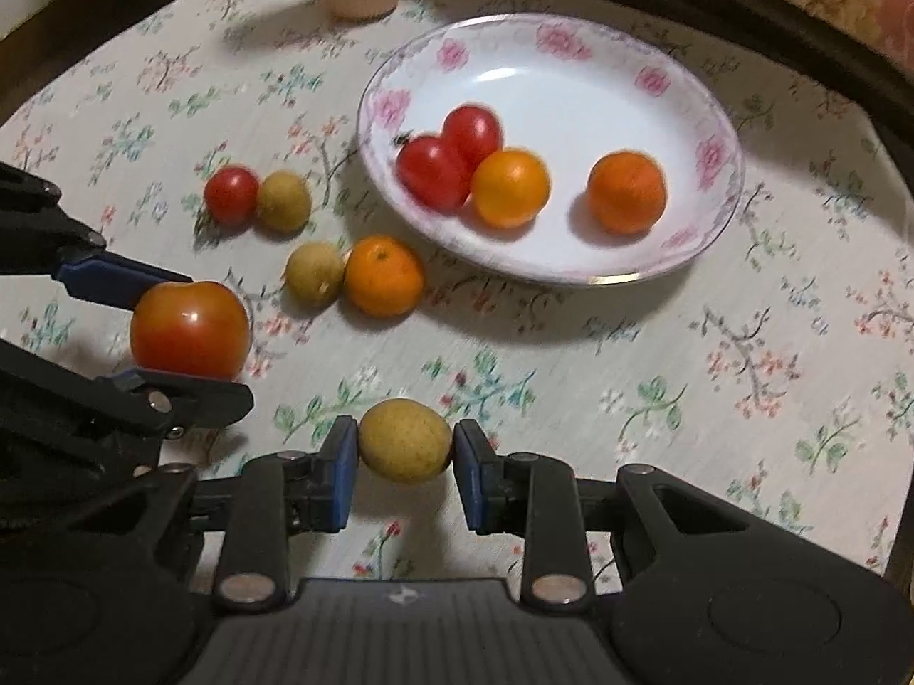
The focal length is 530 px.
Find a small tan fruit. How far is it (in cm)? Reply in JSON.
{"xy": [404, 441], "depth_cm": 13.3}
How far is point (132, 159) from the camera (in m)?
0.28
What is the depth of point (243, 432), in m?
0.20
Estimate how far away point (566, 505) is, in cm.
7.8
